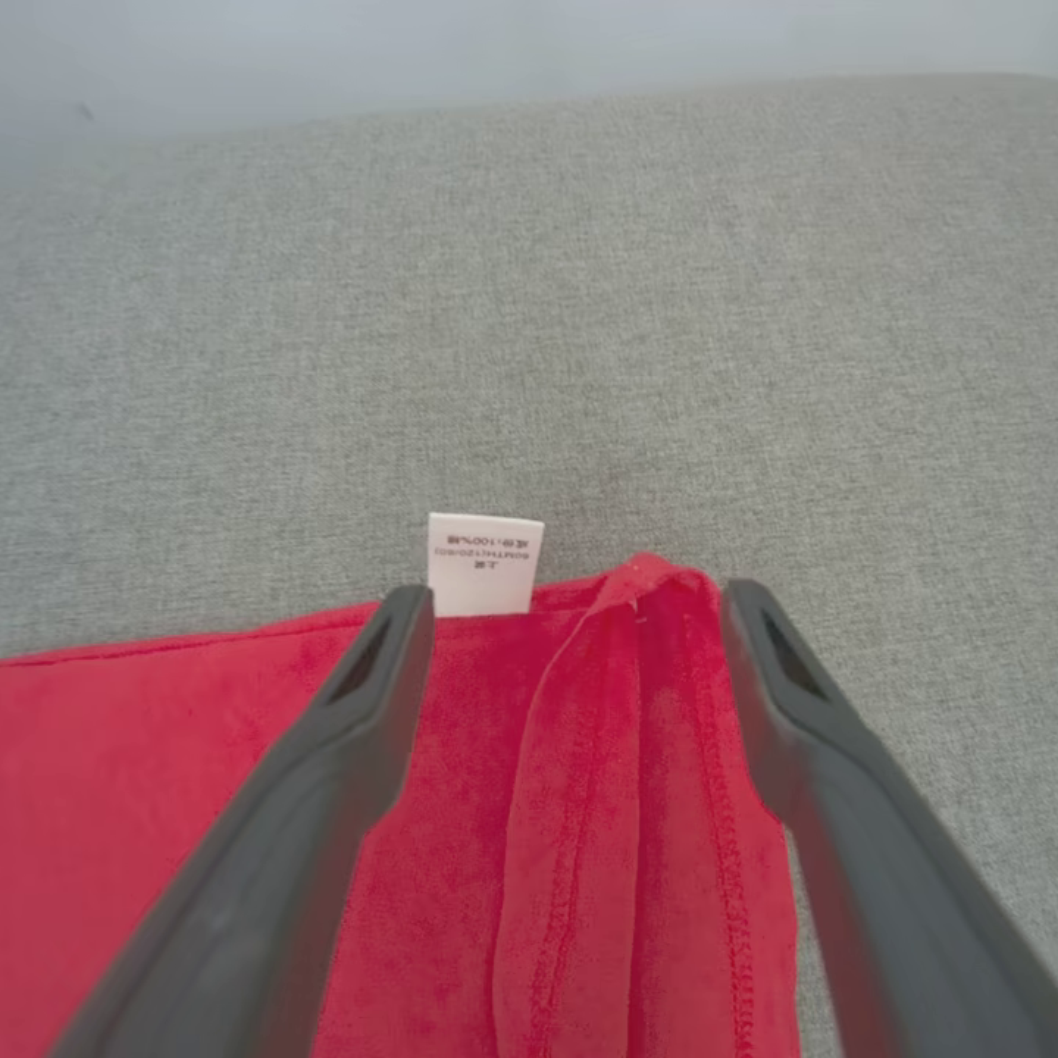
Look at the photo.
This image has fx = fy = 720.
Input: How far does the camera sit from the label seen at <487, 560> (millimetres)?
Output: approximately 172 millimetres
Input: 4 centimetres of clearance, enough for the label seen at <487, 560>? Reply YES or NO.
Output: YES
